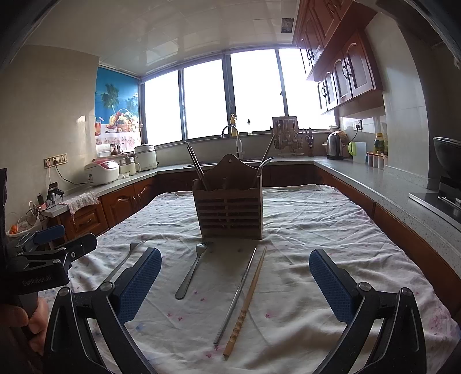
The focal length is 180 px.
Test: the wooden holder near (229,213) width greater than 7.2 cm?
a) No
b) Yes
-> b
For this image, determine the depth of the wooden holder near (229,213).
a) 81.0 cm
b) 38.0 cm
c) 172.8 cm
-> b
